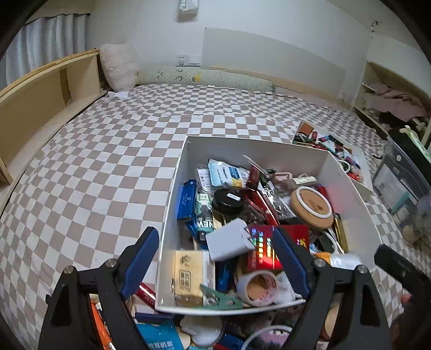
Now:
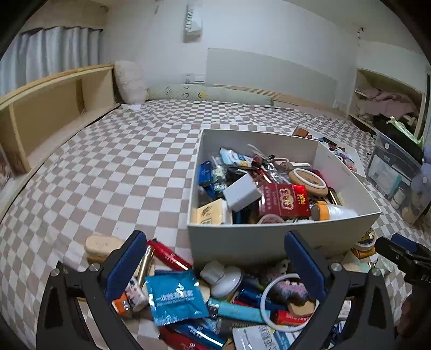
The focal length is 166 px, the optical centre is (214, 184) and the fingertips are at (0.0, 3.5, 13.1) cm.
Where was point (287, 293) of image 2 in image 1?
[268, 344]
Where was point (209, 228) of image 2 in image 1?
[182, 314]
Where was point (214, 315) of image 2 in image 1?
out of view
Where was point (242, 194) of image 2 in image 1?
[228, 248]
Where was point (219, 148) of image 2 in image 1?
[208, 159]
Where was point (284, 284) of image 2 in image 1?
[267, 334]
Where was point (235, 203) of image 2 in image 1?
[219, 257]
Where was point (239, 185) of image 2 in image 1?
[224, 235]
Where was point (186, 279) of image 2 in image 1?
[165, 329]
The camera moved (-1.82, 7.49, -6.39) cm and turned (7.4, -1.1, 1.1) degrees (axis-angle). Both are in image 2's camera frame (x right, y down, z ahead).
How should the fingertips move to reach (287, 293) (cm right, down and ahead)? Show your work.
Match in image 1: (268, 344)
Lens distortion: too large to triangulate
Estimated depth ≈ 15.6 cm
Right of the camera ≈ 9.0 cm
Down from the camera ≈ 13.4 cm
From the fingertips = (right, down, depth) − fingertips = (9.0, 13.4, 15.6) − (0.0, 3.5, 13.1) = (9.0, 9.9, 2.5) cm
Between the fingers? no
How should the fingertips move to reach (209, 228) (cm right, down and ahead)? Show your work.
Match in image 1: (182, 314)
Lens distortion: too large to triangulate
Estimated depth ≈ 15.2 cm
Right of the camera = (x − centre x) × depth / focal length = (209 − 214) × 15.2 / 166 = -0.5 cm
Down from the camera = (y − centre y) × depth / focal length = (228 − 184) × 15.2 / 166 = 4.0 cm
From the fingertips = (right, down, depth) − fingertips = (-0.5, 4.0, 15.2) − (0.0, 3.5, 13.1) = (-0.5, 0.5, 2.1) cm
Between the fingers? no
